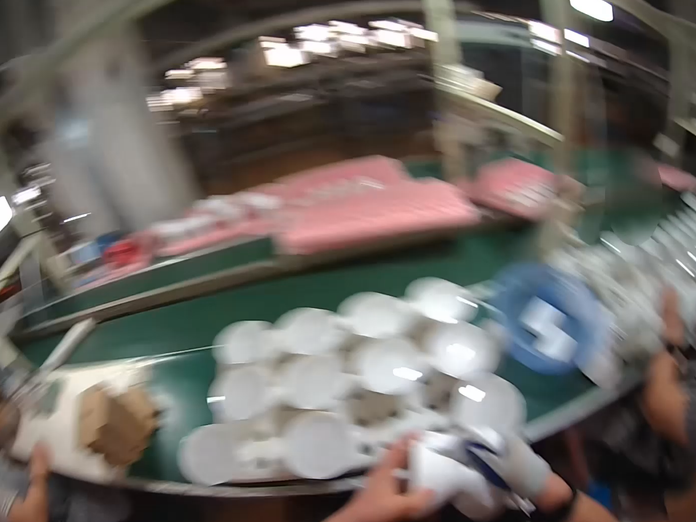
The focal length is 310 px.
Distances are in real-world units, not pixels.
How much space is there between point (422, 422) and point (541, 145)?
71.8cm

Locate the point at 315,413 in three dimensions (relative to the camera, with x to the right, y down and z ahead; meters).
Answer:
(-0.055, 0.265, 0.489)

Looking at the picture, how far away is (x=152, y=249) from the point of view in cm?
123.9

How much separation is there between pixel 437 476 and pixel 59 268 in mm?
1764

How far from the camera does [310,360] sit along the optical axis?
56.9 centimetres

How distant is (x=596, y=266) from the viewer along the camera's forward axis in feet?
2.171

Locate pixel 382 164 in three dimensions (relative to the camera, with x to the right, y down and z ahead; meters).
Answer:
(0.161, -0.449, 1.376)

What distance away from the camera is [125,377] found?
2.277ft

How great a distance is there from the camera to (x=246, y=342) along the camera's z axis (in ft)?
2.045

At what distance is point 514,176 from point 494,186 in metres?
0.101

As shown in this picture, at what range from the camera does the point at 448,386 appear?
565 millimetres

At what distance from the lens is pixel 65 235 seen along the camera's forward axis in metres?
1.336

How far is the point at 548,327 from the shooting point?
618mm

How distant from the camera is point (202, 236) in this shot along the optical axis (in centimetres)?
119.1

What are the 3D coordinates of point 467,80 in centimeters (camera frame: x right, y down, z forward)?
(43.8, -66.0, 92.0)
